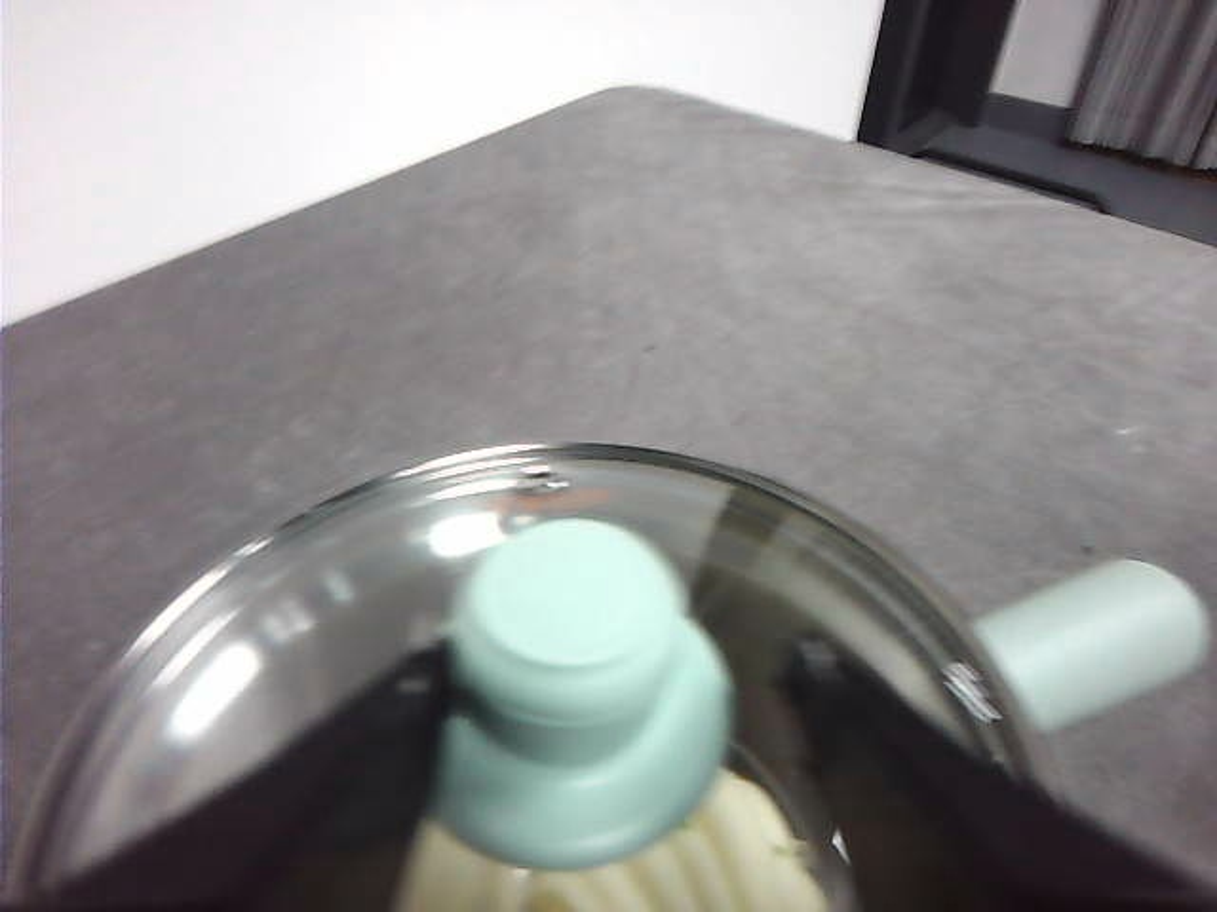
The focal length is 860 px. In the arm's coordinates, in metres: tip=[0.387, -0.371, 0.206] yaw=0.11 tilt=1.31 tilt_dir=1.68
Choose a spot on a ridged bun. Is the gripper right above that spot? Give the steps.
Ridged bun: at (628, 880)
Where the gripper would land: (629, 664)
Error right in the image ~ -0.001 m
Error up in the image ~ -0.006 m
Image right, in the arm's axes = (cos(yaw), sin(yaw)) = (cos(0.11), sin(0.11)) = (0.994, 0.110)
Image up, in the arm's axes = (-sin(yaw), cos(yaw)) = (-0.110, 0.994)
Move = error right * image right + error up * image up = -0.001 * (0.994, 0.110) + (-0.006) * (-0.110, 0.994) = (0.000, -0.006) m
Target = tip + move = (0.387, -0.371) + (0.000, -0.006) = (0.387, -0.377) m
Length of the move = sqrt(0.000**2 + (-0.006)**2) = 0.006 m
Lined up (within 0.02 m)? 0.006 < 0.02, so yes
